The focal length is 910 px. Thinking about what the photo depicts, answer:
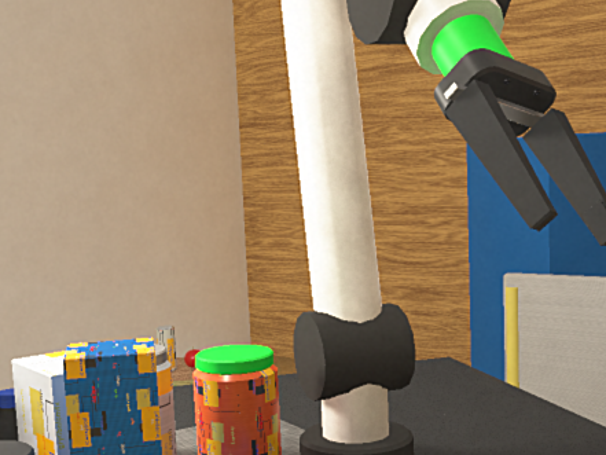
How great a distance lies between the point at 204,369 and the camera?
90.5 cm

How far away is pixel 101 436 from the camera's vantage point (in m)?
0.70

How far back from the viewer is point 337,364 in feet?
3.10

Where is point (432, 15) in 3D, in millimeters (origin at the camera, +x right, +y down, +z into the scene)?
(99, -162, 714)

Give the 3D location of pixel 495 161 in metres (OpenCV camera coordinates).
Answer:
(0.131, -0.044, 0.628)

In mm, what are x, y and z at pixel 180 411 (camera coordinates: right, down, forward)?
(-173, 260, 1260)

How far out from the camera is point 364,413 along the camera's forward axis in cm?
97.1

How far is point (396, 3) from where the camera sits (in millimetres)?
724

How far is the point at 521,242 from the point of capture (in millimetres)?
2122

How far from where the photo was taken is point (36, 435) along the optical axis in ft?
2.71

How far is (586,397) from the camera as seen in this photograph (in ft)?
6.38

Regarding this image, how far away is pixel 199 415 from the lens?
91.3 cm
